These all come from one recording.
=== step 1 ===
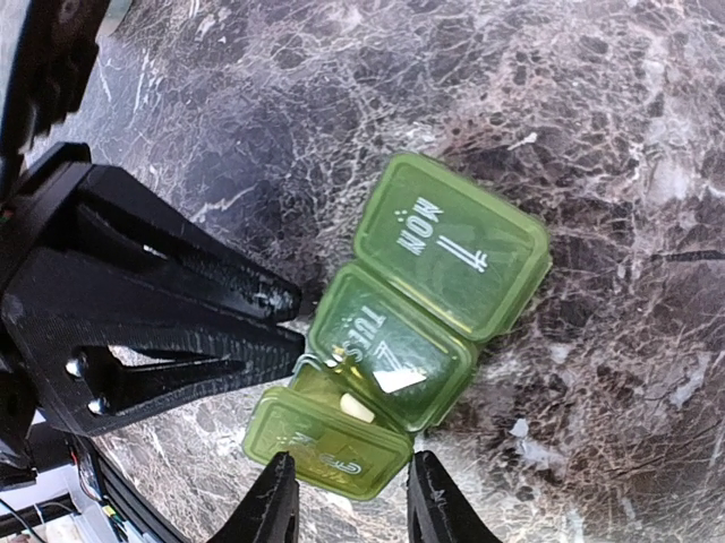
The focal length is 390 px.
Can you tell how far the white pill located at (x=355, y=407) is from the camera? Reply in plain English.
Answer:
About 0.091 metres.
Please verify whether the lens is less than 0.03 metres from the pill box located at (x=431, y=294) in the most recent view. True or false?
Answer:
false
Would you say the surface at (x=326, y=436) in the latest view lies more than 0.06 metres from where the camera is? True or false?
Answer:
true
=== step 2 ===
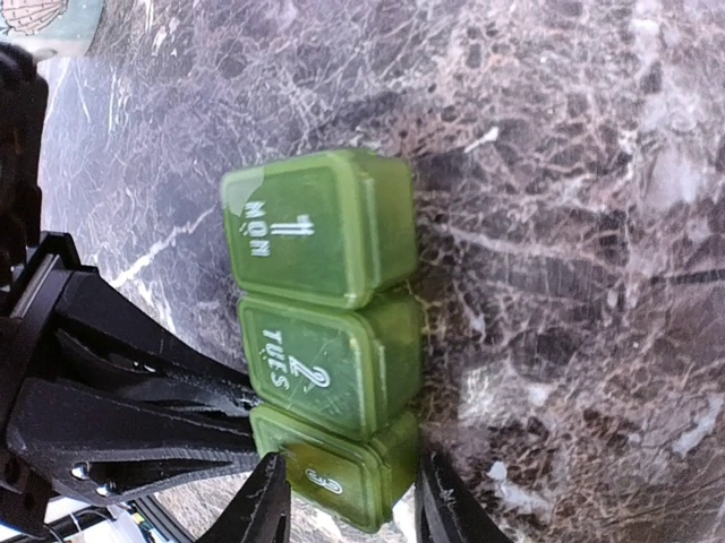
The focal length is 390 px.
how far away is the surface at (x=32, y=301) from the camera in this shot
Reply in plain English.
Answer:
It's roughly 0.094 metres from the lens.
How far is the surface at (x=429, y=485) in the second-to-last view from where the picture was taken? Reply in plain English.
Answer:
The depth is 0.074 metres.
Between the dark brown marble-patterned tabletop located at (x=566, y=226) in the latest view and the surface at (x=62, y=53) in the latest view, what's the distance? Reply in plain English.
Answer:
Just about 0.340 metres.
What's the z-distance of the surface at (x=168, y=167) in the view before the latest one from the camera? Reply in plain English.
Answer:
Its depth is about 0.180 metres.
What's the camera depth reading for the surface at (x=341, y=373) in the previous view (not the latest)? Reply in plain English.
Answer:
Somewhere near 0.095 metres.
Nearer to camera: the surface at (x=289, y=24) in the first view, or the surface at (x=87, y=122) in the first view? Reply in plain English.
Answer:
The surface at (x=289, y=24) in the first view is closer.
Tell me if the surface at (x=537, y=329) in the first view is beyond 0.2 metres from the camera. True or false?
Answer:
false
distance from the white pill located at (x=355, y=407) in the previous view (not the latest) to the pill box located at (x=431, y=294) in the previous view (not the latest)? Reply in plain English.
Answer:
Close to 0.034 metres.
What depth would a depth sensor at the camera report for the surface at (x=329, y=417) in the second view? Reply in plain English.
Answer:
It's 0.079 metres away.
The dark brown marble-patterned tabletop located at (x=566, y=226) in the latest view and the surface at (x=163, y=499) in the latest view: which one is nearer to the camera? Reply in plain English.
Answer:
It's the dark brown marble-patterned tabletop located at (x=566, y=226) in the latest view.
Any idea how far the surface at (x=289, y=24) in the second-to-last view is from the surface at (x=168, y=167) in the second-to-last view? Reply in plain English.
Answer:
Best guess: 0.097 metres.
